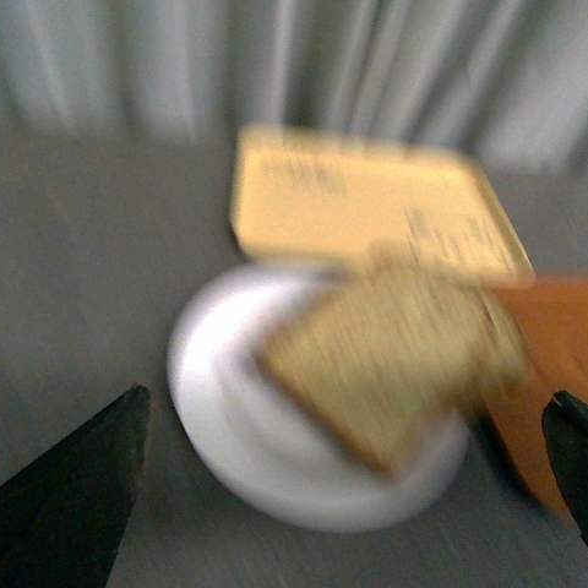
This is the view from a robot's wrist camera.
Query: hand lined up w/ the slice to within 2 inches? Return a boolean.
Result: false
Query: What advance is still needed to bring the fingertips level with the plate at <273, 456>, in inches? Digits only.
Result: 5.7
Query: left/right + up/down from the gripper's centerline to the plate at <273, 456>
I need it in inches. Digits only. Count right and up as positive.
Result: -1.1, -6.9
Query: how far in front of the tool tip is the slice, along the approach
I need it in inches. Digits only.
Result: 7.3
